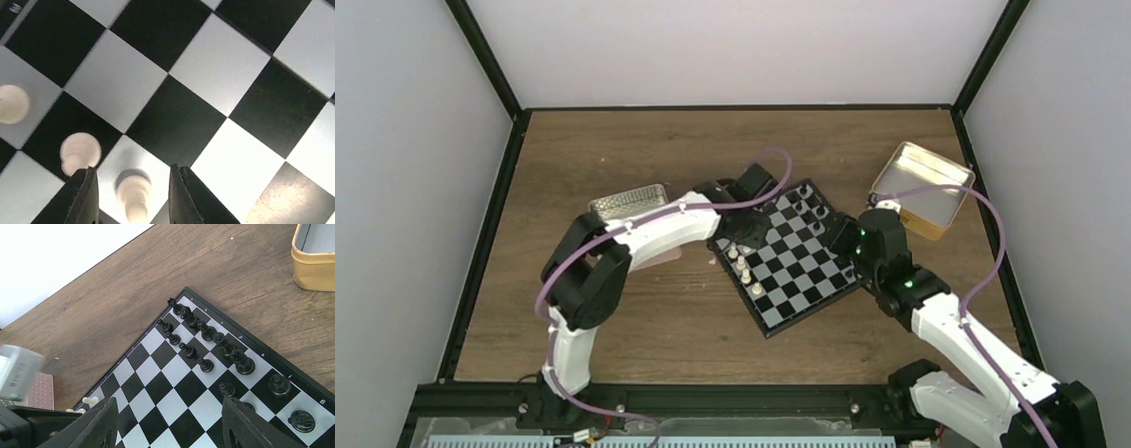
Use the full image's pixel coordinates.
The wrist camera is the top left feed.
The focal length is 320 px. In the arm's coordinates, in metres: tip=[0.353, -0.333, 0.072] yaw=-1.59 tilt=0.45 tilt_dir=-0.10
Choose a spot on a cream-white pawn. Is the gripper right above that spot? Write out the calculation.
Cream-white pawn: pixel (135, 197)
Where the gripper would land: (131, 153)
Error right in the image: about 0.001 m
Error up in the image: about -0.015 m
Image right, in the arm's axes = (cos(yaw), sin(yaw)) = (cos(-1.59), sin(-1.59)) = (-0.019, -1.000)
Image up, in the arm's axes = (-sin(yaw), cos(yaw)) = (1.000, -0.019)
Move = error right * image right + error up * image up = 0.001 * (-0.019, -1.000) + (-0.015) * (1.000, -0.019) = (-0.015, -0.001) m
Target = tip + move = (0.353, -0.333) + (-0.015, -0.001) = (0.338, -0.334) m
Distance to move = sqrt((-0.015)^2 + (-0.001)^2) = 0.015 m
Lined up (within 0.02 m)? 0.015 < 0.02, so yes
